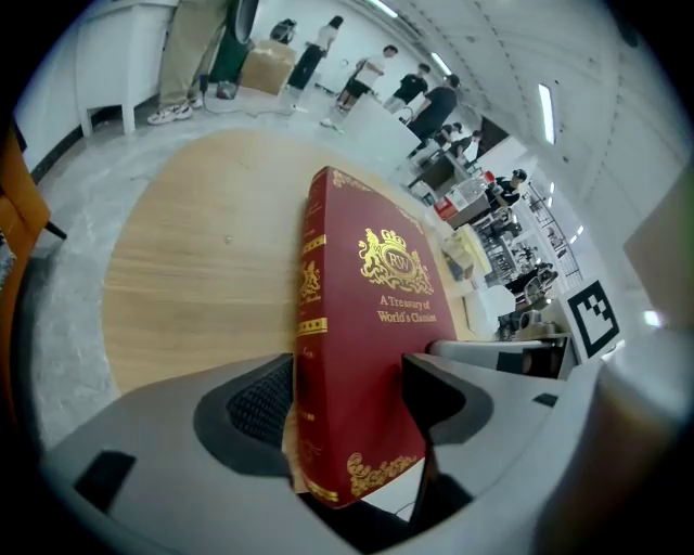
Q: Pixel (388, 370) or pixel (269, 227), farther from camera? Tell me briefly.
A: Between pixel (388, 370) and pixel (269, 227), the greater distance from the camera belongs to pixel (269, 227).
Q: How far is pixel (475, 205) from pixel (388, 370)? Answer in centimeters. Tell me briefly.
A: The estimated distance from pixel (388, 370) to pixel (475, 205) is 226.5 cm.
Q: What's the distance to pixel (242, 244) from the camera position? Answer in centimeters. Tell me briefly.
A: Pixel (242, 244) has a depth from the camera of 11.9 cm.
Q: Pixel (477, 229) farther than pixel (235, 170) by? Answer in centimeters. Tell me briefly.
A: The depth of pixel (477, 229) exceeds that of pixel (235, 170) by 357.8 cm.
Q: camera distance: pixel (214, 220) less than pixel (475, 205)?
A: Yes.
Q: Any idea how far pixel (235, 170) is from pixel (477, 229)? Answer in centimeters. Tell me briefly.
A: The distance of pixel (235, 170) from pixel (477, 229) is about 522.3 cm.
